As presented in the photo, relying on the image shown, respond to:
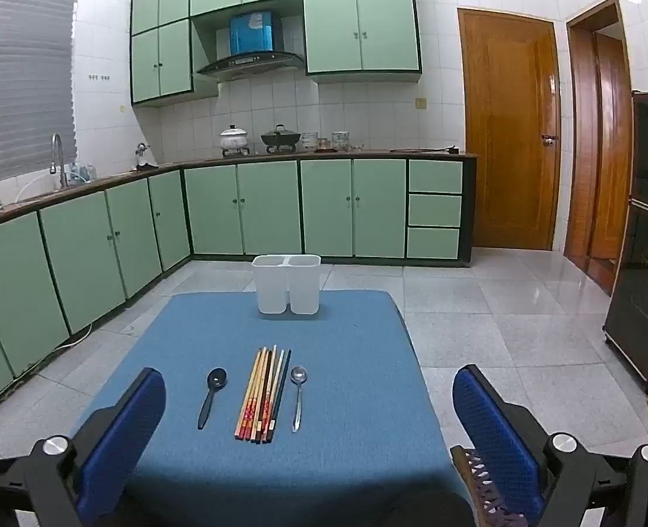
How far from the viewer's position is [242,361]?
652 millimetres

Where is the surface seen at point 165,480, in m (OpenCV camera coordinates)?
(-0.217, 0.303, 0.397)

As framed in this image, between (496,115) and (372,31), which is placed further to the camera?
(496,115)

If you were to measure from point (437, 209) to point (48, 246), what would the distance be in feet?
7.63

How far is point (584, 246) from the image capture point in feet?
8.24

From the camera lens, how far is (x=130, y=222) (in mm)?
1995

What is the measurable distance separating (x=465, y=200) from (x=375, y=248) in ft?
2.35

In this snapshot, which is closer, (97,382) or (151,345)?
(151,345)

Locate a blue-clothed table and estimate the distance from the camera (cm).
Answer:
(338,453), 44.1 cm

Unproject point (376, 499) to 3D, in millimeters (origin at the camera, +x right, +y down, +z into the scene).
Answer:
(71, 308, 391)

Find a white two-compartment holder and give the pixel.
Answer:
(287, 284)

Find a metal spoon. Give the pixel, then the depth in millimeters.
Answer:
[298,396], 556 millimeters

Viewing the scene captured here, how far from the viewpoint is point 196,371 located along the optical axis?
618 mm

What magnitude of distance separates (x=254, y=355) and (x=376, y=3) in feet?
7.87

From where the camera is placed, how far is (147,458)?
0.41 meters

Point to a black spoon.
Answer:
(214, 385)

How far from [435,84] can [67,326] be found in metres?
2.99

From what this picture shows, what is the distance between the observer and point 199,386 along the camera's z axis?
1.894ft

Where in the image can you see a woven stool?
(487, 496)

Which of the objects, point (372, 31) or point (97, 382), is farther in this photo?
point (372, 31)

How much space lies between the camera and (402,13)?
195.6 centimetres

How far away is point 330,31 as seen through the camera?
209.1 cm
